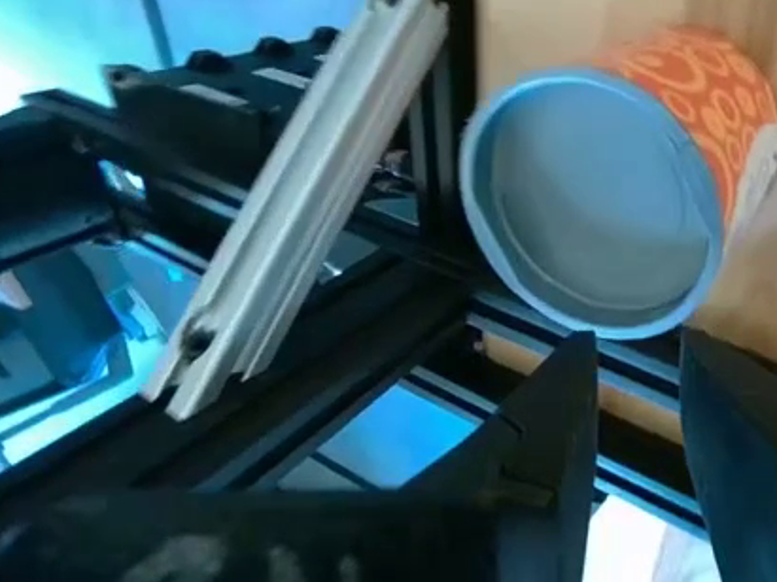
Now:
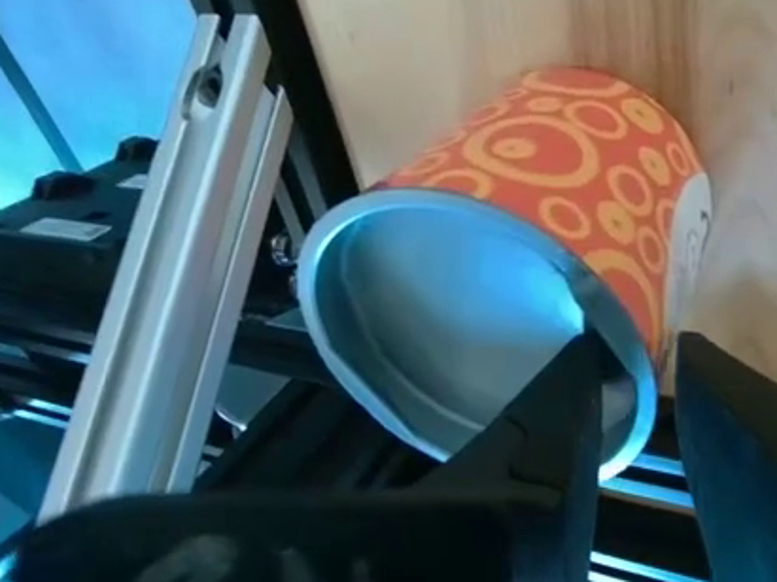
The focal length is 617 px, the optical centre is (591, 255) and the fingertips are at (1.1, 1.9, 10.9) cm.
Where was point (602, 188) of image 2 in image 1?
[706, 98]
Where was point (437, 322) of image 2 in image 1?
[560, 192]
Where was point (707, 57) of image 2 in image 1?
out of view
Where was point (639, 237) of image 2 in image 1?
[728, 141]
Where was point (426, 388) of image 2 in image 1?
[530, 252]
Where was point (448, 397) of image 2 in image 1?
[547, 264]
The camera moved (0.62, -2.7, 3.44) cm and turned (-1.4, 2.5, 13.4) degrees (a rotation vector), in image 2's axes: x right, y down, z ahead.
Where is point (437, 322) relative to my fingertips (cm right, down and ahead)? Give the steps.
Same point in image 1: (560, 192)
Lens distortion: small
With the camera's turn undone = (560, 192) rotated by (1.4, -2.5, -13.4) degrees = (517, 189)
Disparity in y = 189 − 322 = -133 px
Pixels from centre = 189 − 255 = -66 px
Depth = (focal length × move down − pixels from centre × move ahead) / disparity = (617 × (-2.7) − (-66) × 3.44) / (-133) = (-1665.9 − (-227.04)) / (-133) = -1438.86 / (-133) = 10.8 cm
Right of the camera = (x − centre x) × depth / focal length = (437 − 591) × 10.8 / 617 = -2.7 cm
Down from the camera = (y − centre y) × depth / focal length = (322 − 255) × 10.8 / 617 = 1.2 cm
From the fingertips = (right, down, depth) − fingertips = (-2.7, 1.2, 10.8) − (1.1, 1.9, 10.9) = (-3.8, -0.7, -0.1) cm
Between the fingers? maybe
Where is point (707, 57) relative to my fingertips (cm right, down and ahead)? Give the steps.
Same point in image 1: out of view, so can't triangulate
Depth by eye ≈ 11.7 cm
Right of the camera = (x − centre x) × depth / focal length = (707 − 591) × 11.7 / 617 = 2.2 cm
Down from the camera = (y − centre y) × depth / focal length = (57 − 255) × 11.7 / 617 = -3.8 cm
From the fingertips = (right, down, depth) − fingertips = (2.2, -3.8, 11.7) − (1.1, 1.9, 10.9) = (1.1, -5.7, 0.8) cm
Between the fingers? no
